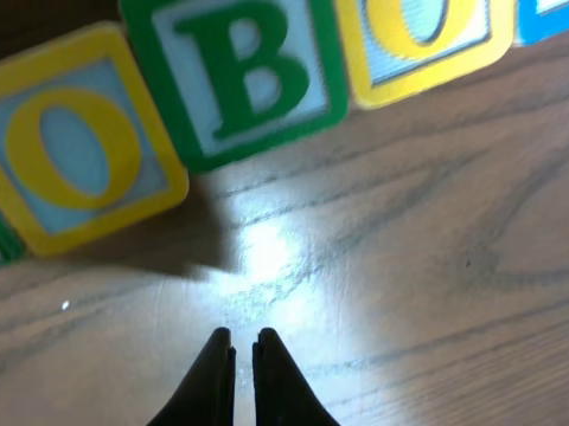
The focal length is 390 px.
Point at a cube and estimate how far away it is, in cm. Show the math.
Location: (50, 122)
Endpoints: (18, 56), (100, 236)
Apparent size = √((100 − 18)² + (236 − 56)²) = 198 px
Real size ≈ 3.0 cm
Depth = focal length × real size ÷ apparent size = 390 × 3.0 ÷ 198 = 5.9 cm
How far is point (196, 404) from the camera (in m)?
0.062
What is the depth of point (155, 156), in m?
0.062
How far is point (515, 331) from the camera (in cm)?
15.1
